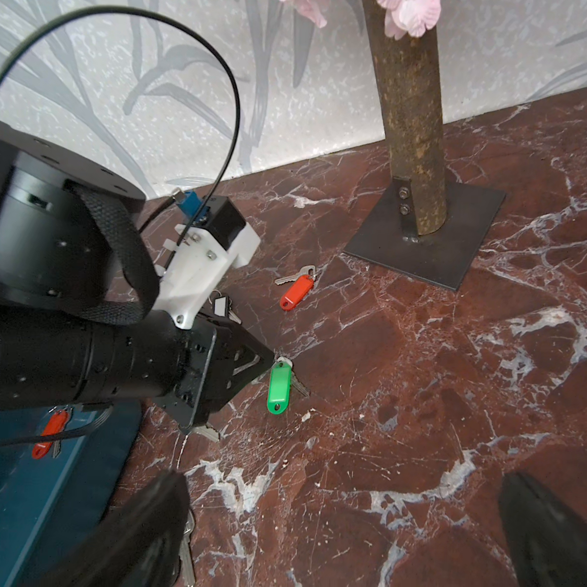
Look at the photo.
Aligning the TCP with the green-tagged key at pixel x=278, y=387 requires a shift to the left.
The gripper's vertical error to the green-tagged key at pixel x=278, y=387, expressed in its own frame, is 5.2 in down.
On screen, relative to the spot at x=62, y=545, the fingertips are higher.
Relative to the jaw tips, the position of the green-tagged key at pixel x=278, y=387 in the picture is higher.
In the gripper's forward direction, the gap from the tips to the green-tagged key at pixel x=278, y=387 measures 7.4 in.
